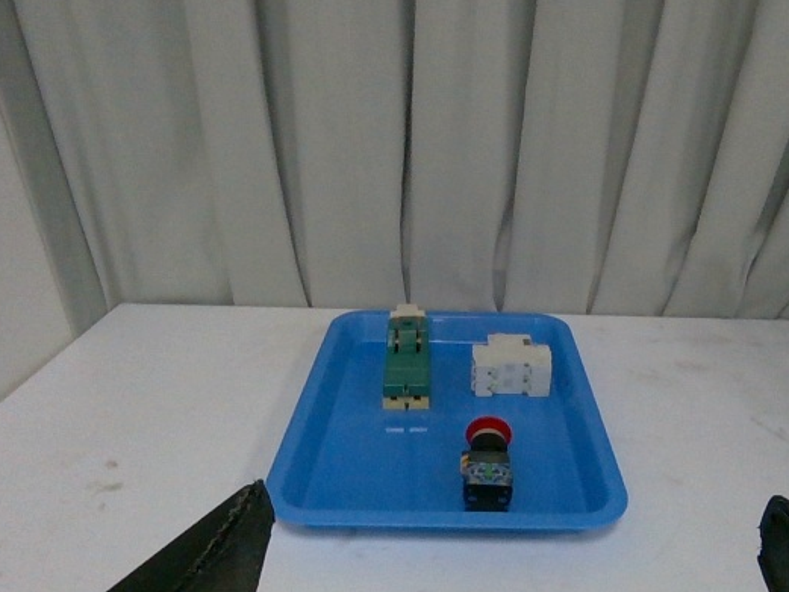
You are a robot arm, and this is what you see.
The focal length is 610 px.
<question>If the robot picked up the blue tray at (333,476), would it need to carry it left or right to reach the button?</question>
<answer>Right</answer>
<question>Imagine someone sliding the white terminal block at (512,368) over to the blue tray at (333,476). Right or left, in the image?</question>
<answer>Left</answer>
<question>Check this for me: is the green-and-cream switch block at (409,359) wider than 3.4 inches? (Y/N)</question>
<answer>N</answer>
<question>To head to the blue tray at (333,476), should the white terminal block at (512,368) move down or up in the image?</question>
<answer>Down</answer>
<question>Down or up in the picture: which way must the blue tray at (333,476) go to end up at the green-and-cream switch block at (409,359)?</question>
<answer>Up</answer>
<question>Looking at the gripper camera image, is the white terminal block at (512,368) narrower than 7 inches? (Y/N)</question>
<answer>Y</answer>
